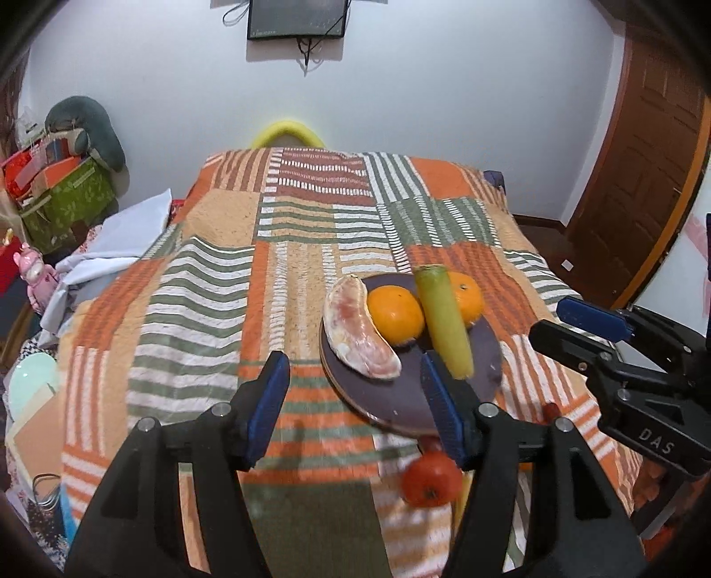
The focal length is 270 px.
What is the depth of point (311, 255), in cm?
36.8
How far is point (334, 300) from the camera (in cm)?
25.4
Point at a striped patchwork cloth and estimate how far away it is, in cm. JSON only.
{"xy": [233, 283], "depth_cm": 30.2}
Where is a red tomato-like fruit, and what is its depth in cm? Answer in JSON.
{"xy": [433, 478], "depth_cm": 15.2}
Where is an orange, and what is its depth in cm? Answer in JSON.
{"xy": [396, 311], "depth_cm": 24.5}
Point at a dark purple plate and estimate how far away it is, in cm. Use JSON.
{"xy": [396, 404], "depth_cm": 22.2}
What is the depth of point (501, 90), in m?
1.02
